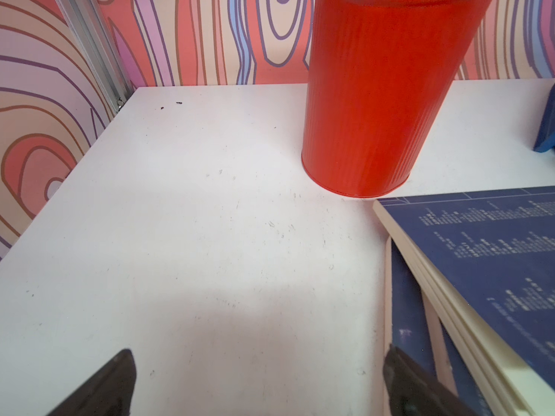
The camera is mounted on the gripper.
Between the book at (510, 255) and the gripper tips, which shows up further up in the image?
the book at (510, 255)
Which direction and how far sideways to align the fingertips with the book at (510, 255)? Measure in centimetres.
14.4 centimetres right
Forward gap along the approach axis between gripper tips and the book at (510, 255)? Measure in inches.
about 2.3 inches
